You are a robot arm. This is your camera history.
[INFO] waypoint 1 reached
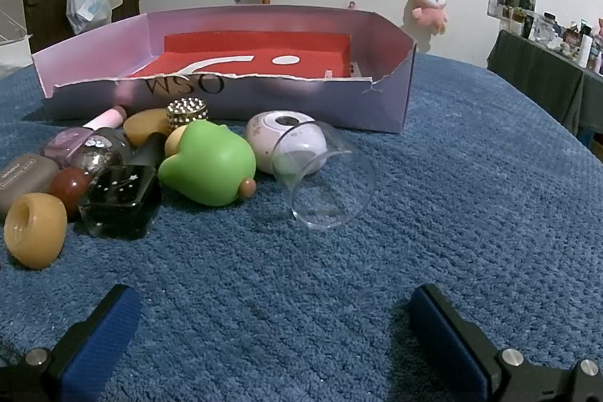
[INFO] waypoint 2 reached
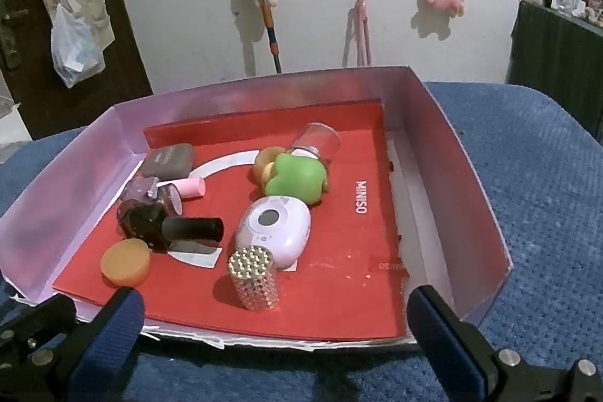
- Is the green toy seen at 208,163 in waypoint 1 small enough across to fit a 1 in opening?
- no
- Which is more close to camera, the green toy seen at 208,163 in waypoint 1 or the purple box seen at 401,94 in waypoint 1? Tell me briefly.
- The green toy, by the look of it.
